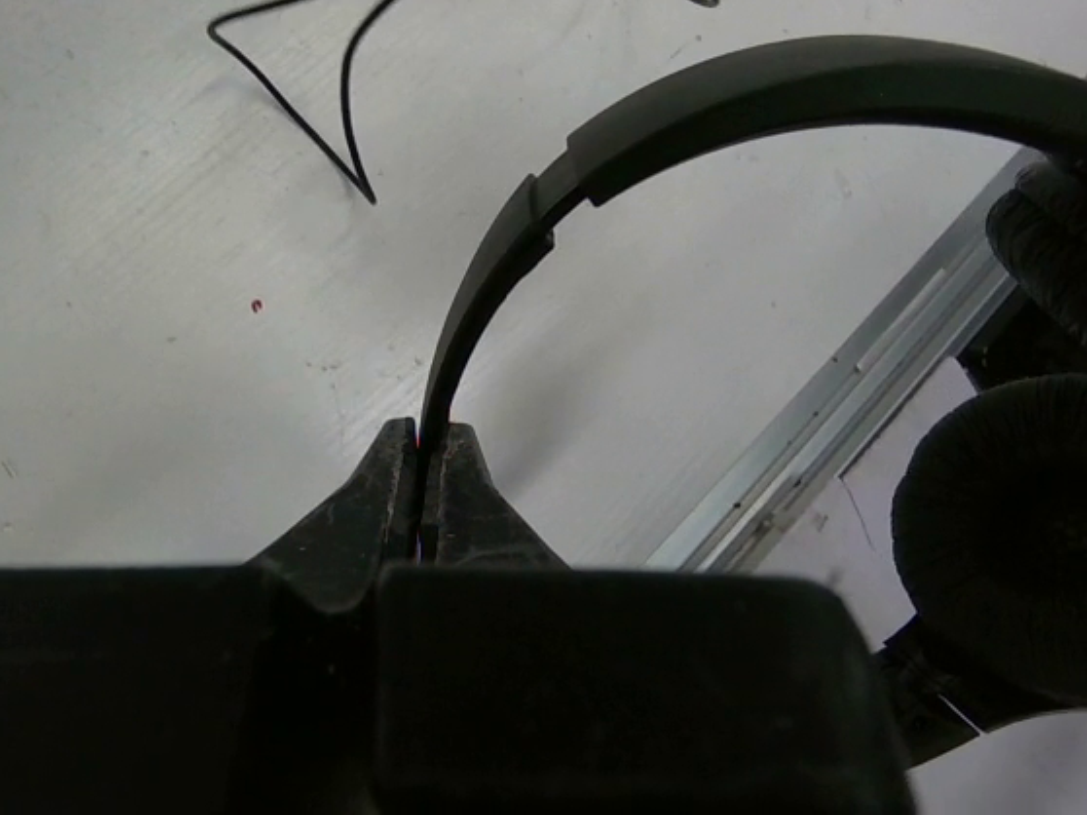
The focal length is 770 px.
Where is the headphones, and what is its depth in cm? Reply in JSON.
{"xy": [996, 650], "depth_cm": 16.0}
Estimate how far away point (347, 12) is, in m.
0.280
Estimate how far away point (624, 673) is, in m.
0.032
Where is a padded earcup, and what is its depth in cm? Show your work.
Position in the image: (996, 498)
Edge pixels: (995, 390), (995, 671)
Apparent span = 671 - 390 = 281 px
Physical span ≈ 6.0 cm
Depth = focal length * physical span / apparent span = 770 * 6.0 / 281 = 16.4 cm
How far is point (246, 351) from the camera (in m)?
0.275
